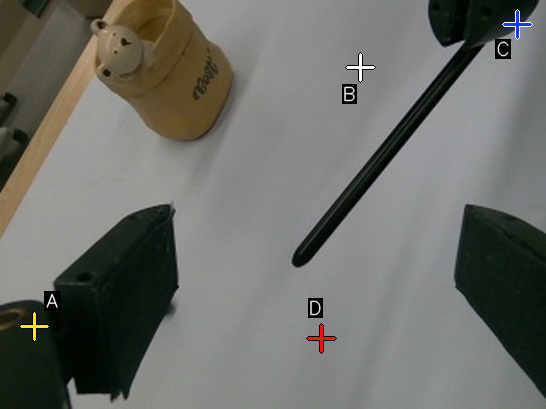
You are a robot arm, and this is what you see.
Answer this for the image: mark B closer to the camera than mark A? No.
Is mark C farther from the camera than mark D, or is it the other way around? Mark D.
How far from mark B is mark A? 9.7 inches.
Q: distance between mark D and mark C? 6.5 inches.
